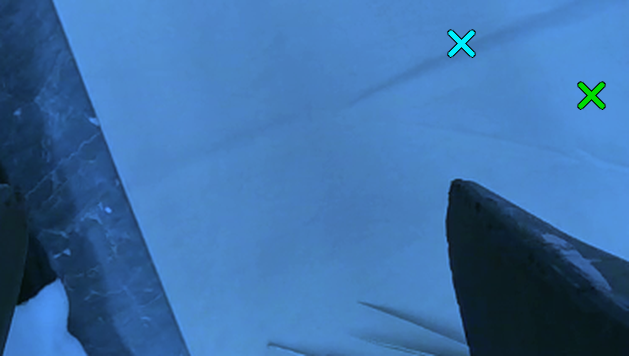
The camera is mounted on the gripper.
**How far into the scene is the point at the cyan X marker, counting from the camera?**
16.6 inches.

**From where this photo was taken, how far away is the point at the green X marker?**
16.7 inches.

